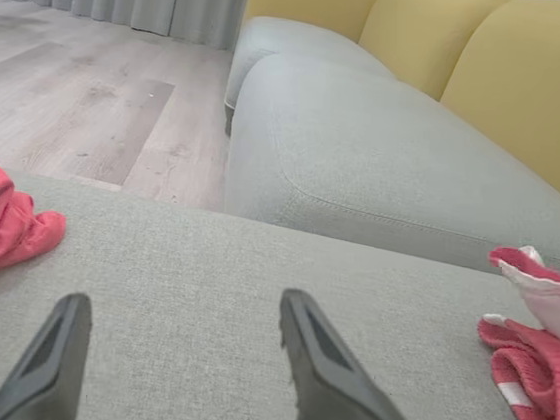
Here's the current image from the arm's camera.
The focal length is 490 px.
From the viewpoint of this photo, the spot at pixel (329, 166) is 0.73 metres away.
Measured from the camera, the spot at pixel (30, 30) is 2.60 metres away.
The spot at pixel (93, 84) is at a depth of 2.00 metres.
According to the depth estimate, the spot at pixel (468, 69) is 1.60 metres from the camera.
